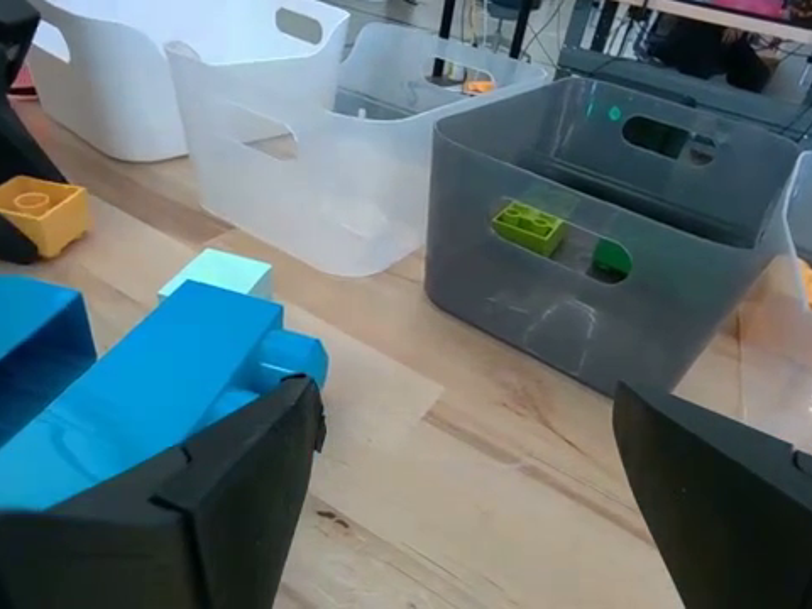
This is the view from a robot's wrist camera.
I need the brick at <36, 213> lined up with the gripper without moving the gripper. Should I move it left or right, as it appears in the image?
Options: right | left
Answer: right
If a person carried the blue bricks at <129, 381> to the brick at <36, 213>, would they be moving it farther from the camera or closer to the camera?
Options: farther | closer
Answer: farther
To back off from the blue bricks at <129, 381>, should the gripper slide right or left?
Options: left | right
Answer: right
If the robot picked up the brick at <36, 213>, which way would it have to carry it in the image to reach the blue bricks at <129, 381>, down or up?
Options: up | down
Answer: down
